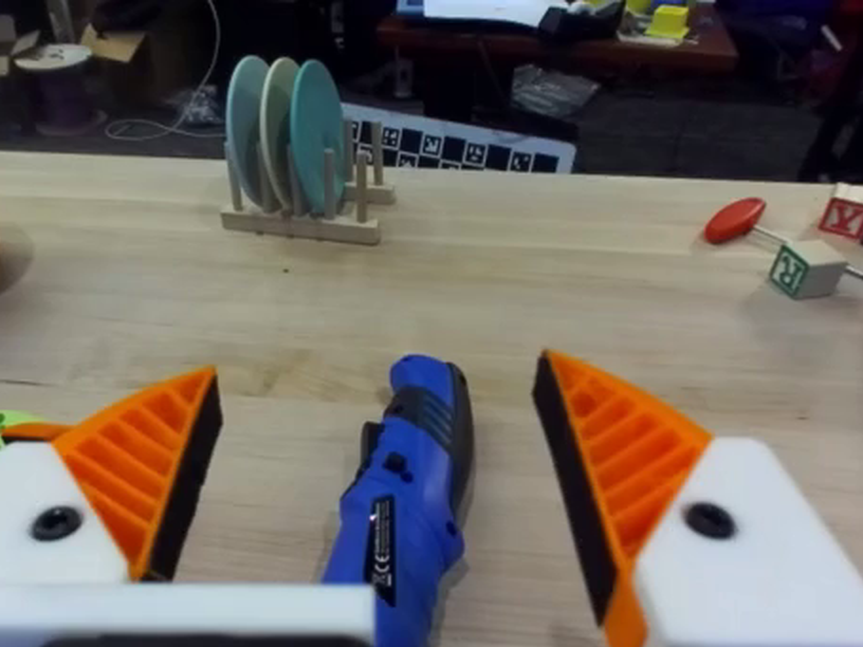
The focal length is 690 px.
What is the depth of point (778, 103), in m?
3.32
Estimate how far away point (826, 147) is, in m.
2.35
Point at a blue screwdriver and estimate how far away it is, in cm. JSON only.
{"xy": [403, 503], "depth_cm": 29.9}
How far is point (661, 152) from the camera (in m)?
2.90
